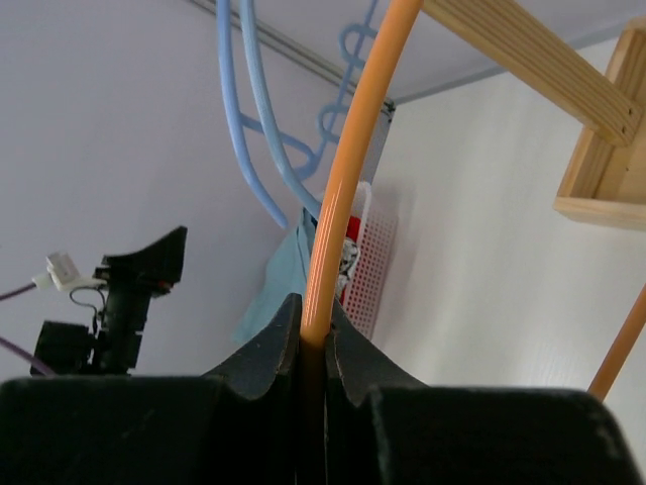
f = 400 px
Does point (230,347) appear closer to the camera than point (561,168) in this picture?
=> no
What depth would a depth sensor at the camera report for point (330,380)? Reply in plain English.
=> I'd estimate 2.9 inches.
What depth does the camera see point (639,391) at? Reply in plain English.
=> Somewhere near 15.2 inches.
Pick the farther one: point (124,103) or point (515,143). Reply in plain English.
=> My answer is point (124,103).
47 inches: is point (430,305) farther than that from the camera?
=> no
